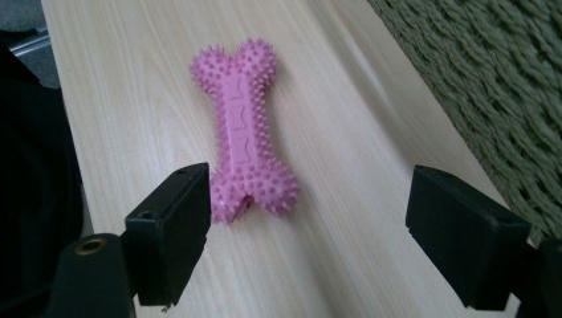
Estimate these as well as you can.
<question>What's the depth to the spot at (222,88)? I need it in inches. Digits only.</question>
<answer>7.1</answer>
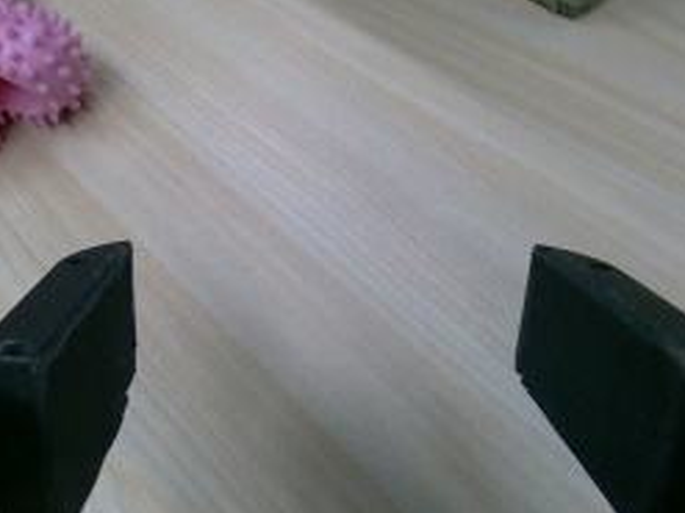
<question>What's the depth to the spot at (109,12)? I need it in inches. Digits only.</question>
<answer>7.5</answer>
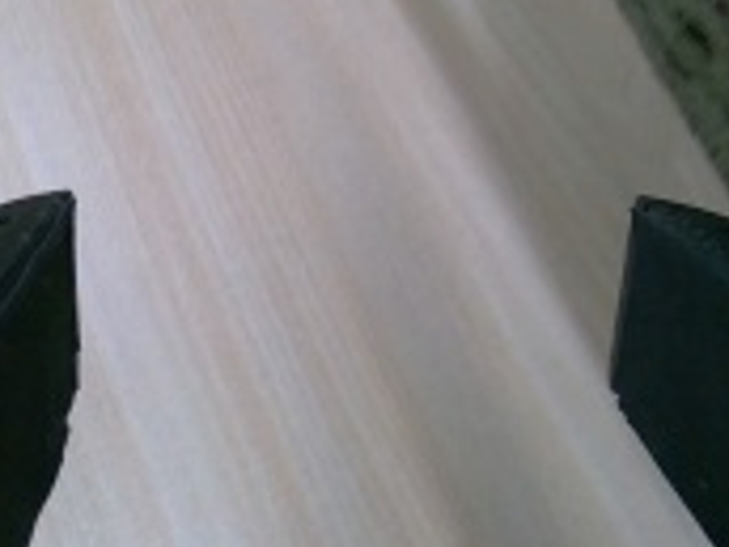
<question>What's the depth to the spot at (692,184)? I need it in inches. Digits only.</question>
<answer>8.1</answer>
